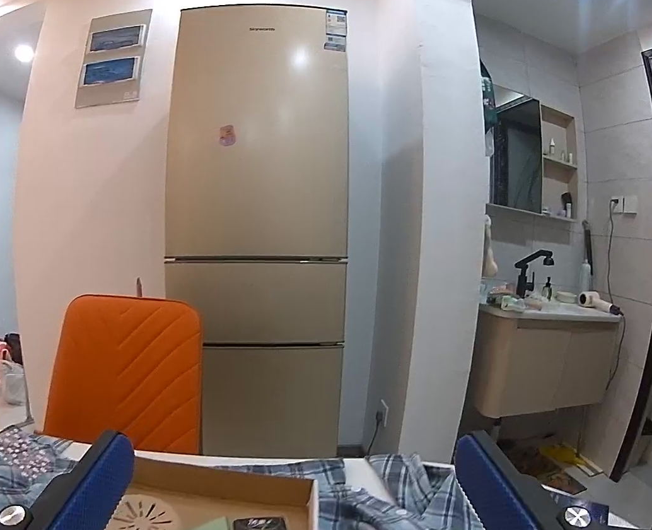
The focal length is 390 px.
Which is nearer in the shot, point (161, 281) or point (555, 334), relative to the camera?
point (555, 334)

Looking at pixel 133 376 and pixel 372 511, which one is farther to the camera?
pixel 133 376

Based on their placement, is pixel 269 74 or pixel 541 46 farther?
pixel 541 46

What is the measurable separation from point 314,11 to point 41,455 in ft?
4.263

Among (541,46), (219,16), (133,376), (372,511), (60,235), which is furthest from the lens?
(541,46)

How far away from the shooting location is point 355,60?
5.205 feet

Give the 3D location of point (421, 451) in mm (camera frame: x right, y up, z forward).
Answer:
(364, -670, 1275)

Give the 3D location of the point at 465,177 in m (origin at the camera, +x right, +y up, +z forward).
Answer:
(0.468, 0.302, 1.223)

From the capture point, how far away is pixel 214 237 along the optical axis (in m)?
1.042

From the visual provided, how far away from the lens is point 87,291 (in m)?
1.467

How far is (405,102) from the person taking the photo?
1334mm

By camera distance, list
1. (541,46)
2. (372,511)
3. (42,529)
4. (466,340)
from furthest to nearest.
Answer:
(541,46) > (466,340) > (372,511) > (42,529)

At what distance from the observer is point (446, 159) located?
3.969 feet

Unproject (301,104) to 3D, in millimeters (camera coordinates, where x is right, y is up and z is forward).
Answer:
(-62, 468, 1055)

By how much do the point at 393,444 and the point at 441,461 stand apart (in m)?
0.208

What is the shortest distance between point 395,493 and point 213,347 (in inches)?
30.78

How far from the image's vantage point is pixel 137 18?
139.7 cm

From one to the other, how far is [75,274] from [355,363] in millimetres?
1326

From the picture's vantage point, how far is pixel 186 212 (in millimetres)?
1025

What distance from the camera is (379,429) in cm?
147.9

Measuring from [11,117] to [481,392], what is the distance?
395.1 centimetres

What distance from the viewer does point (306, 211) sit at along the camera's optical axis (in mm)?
1077

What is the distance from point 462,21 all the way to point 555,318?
1.162 meters
